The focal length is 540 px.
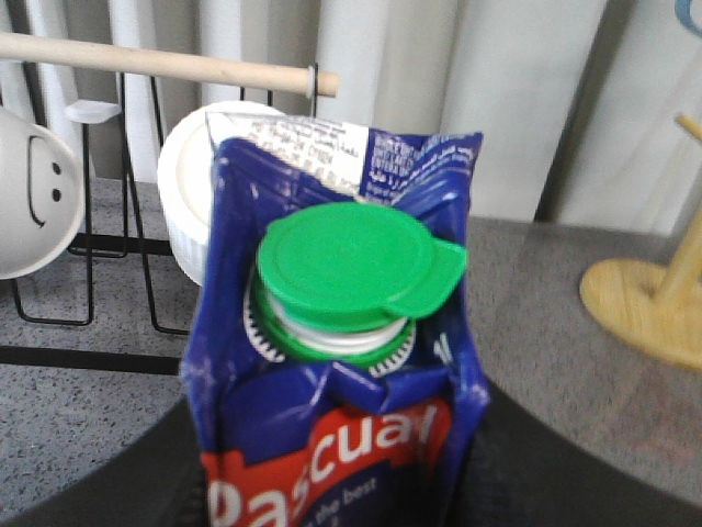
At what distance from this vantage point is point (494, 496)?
73 mm

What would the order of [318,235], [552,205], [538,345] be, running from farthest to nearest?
[552,205], [538,345], [318,235]

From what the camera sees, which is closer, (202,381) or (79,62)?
(202,381)

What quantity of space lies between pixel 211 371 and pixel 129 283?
366 millimetres

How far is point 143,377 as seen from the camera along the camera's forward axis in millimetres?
335

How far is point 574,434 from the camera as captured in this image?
0.33m

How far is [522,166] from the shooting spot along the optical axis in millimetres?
533

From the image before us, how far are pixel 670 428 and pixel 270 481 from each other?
0.35m

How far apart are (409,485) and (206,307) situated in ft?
0.15

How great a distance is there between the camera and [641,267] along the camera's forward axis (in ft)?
1.62

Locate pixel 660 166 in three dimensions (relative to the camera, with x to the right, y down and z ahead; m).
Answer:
(0.300, -0.071, 0.526)

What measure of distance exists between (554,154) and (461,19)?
0.518ft

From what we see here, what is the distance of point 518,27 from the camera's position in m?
0.47

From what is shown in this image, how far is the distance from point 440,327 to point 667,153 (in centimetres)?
52.9

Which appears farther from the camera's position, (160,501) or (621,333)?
(621,333)

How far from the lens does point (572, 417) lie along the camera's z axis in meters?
0.34

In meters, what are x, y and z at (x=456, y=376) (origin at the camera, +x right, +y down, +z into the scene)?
(0.016, 0.020, 0.080)

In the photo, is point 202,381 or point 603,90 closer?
point 202,381

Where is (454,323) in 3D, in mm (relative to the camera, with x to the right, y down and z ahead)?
(16, 13, 83)

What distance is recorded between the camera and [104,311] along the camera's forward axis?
14.84 inches

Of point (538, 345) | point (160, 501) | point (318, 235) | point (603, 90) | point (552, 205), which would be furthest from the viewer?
point (552, 205)

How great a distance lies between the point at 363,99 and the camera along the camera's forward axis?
0.49 metres

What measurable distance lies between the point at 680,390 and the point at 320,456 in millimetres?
378
